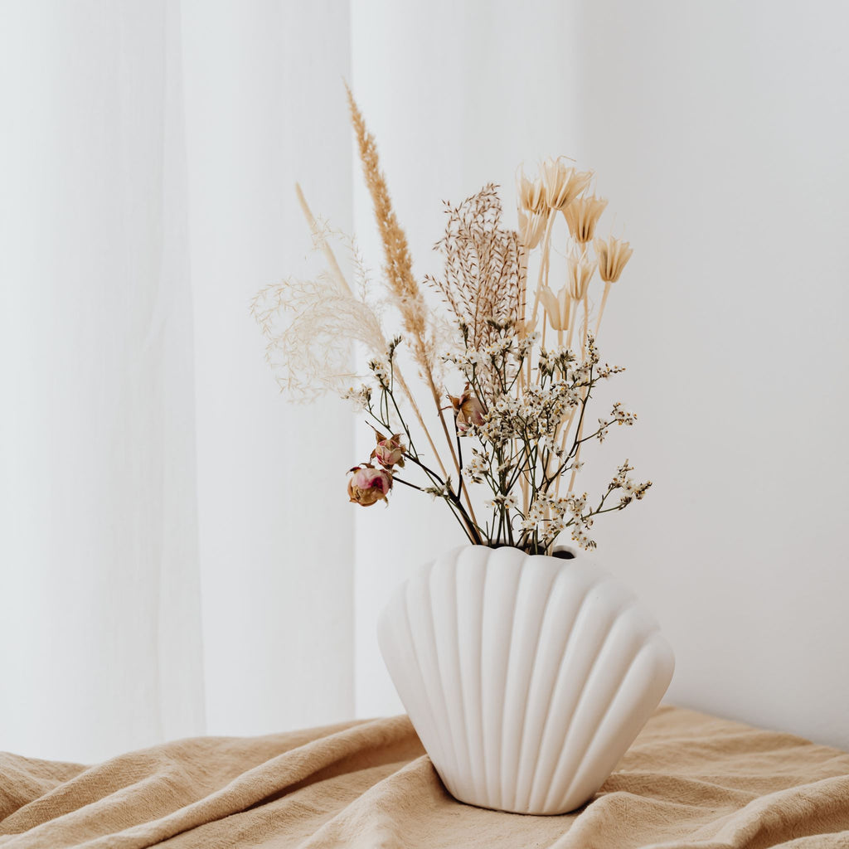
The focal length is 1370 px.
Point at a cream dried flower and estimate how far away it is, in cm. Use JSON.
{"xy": [563, 183], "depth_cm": 91.9}
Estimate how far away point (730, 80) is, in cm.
115.6
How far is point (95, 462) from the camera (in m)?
1.049
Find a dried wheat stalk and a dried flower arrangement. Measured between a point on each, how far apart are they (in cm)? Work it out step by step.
Dried wheat stalk: pixel (400, 270), depth ~ 94.1 cm
Dried flower arrangement: pixel (468, 352), depth ~ 89.7 cm
Offset in the image plane ~ 7.5 cm
Depth offset = 94.1 - 89.7 = 4.4 cm
Total distance = sqrt(offset in the image plane**2 + depth offset**2) = sqrt(7.5**2 + 4.4**2) = 8.7 cm
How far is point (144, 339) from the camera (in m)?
1.070
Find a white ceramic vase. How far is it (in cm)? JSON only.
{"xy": [523, 673], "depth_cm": 89.5}
